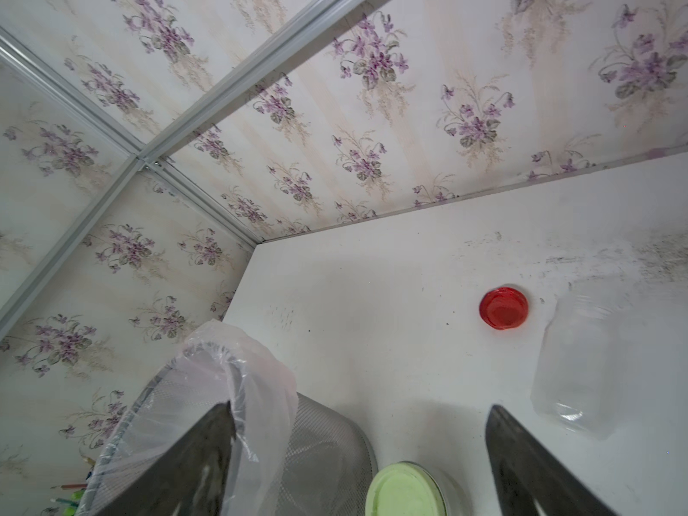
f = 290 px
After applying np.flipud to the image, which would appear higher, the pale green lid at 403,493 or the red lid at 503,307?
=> The pale green lid
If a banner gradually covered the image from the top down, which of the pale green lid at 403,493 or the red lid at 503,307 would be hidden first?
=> The red lid
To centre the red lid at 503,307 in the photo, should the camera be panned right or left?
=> Right
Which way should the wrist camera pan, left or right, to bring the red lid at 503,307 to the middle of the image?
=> Right
